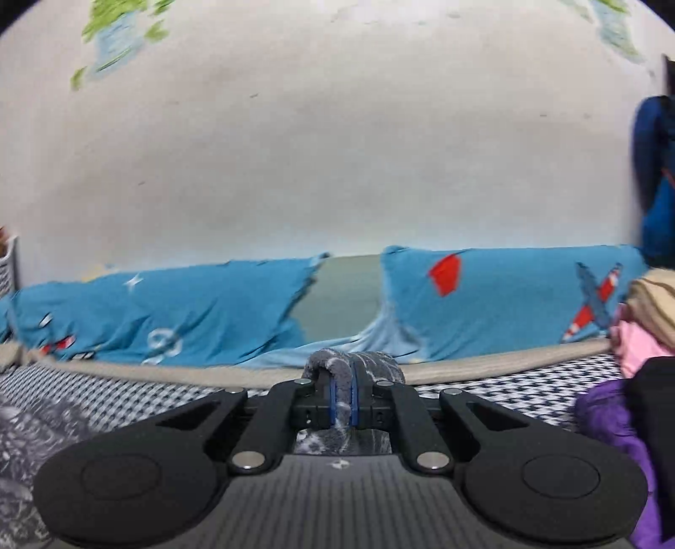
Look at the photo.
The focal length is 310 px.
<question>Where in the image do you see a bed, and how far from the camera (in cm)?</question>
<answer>[127, 392], 42.5 cm</answer>
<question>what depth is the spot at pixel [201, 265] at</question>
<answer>50.8 cm.</answer>
